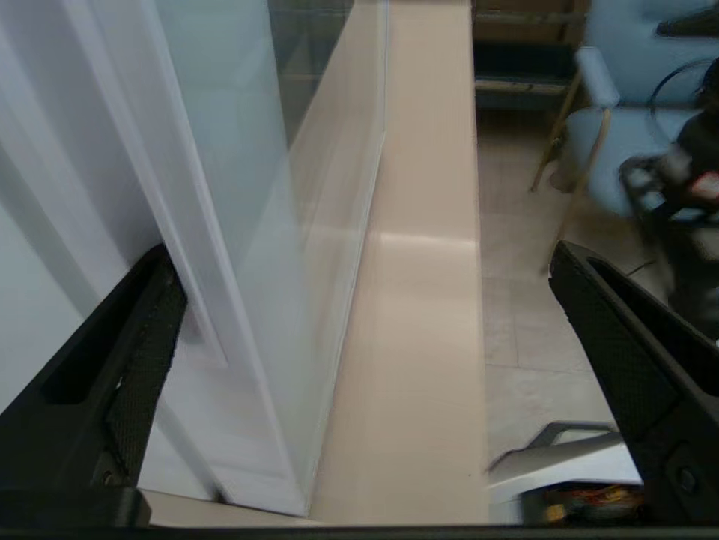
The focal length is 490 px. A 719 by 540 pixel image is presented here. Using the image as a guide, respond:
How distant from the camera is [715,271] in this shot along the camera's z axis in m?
0.572

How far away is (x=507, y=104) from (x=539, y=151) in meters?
0.267

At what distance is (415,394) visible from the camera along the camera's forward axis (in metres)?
0.339

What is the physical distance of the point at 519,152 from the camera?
231.9 cm

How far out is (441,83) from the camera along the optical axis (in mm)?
653

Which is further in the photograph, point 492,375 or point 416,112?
point 492,375

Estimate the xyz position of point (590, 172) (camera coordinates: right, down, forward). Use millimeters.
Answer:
(651, -278, 1418)

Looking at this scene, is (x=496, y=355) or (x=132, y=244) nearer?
(x=132, y=244)

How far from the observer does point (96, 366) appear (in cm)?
8.8

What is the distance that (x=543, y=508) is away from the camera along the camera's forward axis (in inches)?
38.82

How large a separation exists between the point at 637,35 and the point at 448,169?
51.47 inches

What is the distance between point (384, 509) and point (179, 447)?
143 millimetres

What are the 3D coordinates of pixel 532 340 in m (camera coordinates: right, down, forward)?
(0.551, 0.224, 1.596)

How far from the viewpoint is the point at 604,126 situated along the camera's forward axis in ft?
4.561

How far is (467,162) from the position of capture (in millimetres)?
525

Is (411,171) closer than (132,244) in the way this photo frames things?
No

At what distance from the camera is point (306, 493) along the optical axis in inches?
9.67

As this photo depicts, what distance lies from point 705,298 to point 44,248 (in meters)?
0.623

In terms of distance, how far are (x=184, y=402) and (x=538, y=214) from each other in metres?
2.044

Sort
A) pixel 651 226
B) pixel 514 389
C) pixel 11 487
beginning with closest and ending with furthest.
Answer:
1. pixel 11 487
2. pixel 651 226
3. pixel 514 389

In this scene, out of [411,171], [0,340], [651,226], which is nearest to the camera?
[0,340]

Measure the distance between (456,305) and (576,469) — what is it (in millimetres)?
775

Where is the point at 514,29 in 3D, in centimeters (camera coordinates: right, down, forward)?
(70.3, -109.4, 226.5)
